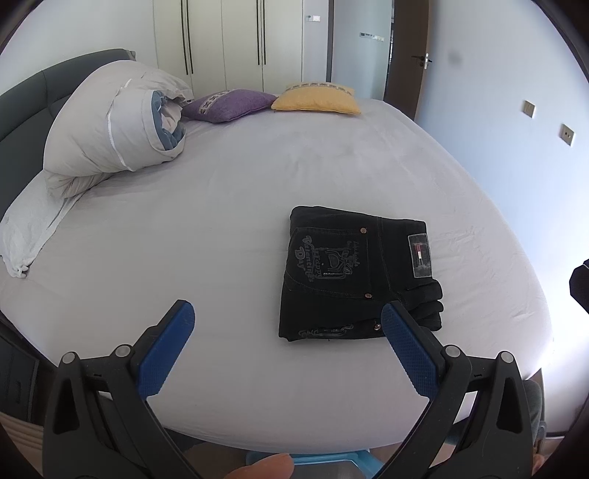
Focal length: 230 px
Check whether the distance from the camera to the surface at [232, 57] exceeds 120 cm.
yes
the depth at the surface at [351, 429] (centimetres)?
20.7 cm
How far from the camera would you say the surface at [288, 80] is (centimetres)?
184.2 cm
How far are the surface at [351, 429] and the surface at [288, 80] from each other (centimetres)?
243.0 cm
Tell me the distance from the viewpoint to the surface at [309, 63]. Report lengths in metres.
1.937 m
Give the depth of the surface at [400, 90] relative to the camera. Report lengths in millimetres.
1928 mm
